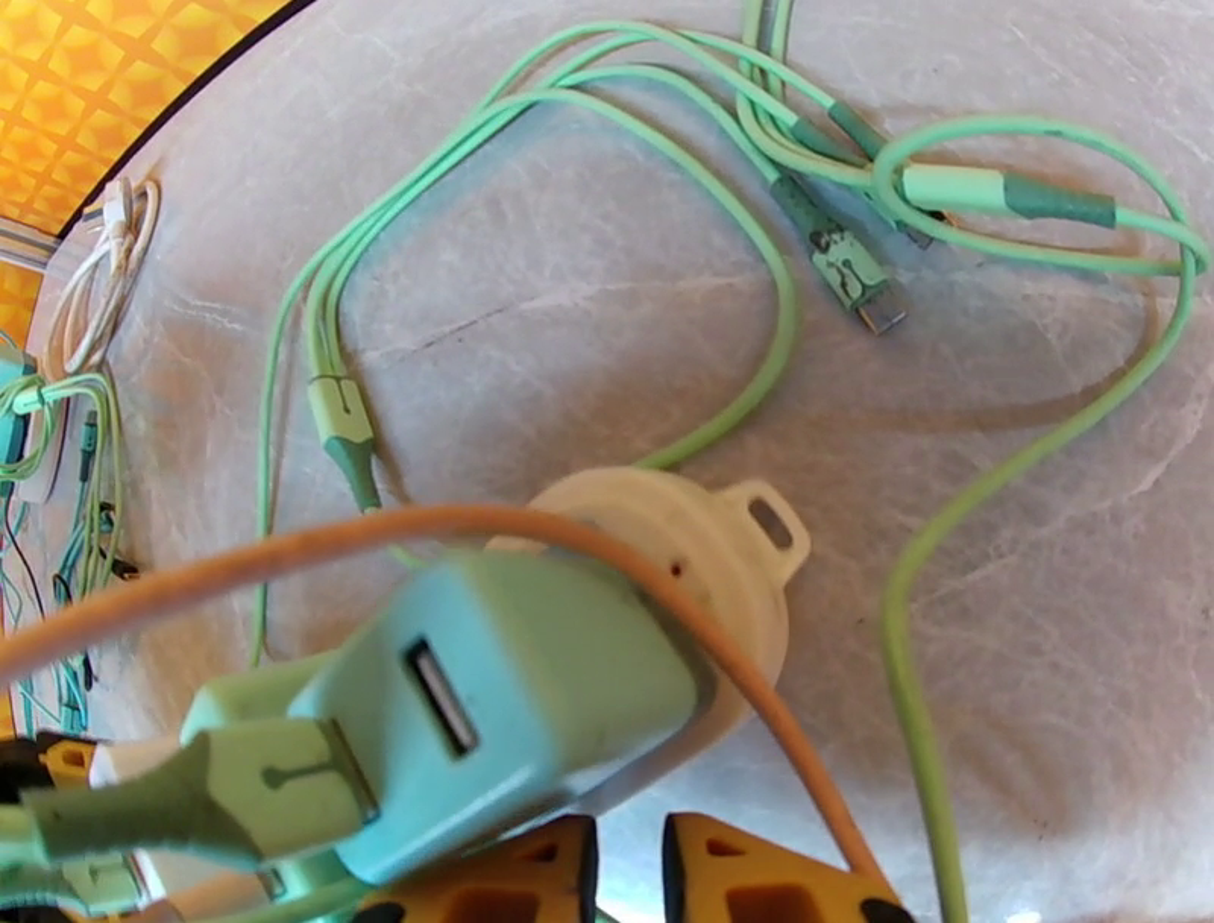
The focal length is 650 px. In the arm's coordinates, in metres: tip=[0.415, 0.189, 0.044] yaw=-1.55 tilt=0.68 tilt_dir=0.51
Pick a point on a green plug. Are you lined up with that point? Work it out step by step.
Green plug: at (516, 682)
Going straight down, the gripper lands at: (702, 757)
Error right in the image ~ -0.002 m
Error up in the image ~ 0.027 m
Image right, in the arm's axes = (cos(yaw), sin(yaw)) = (cos(-1.55), sin(-1.55)) = (0.021, -1.000)
Image up, in the arm's axes = (-sin(yaw), cos(yaw)) = (1.000, 0.021)
Move = error right * image right + error up * image up = -0.002 * (0.021, -1.000) + 0.027 * (1.000, 0.021) = (0.027, 0.003) m
Goal = tip + move = (0.415, 0.189) + (0.027, 0.003) = (0.442, 0.192) m
Distance to move = sqrt(0.027**2 + 0.003**2) = 0.027 m
Lined up (within 0.02 m)? 0.027 >= 0.02, so no
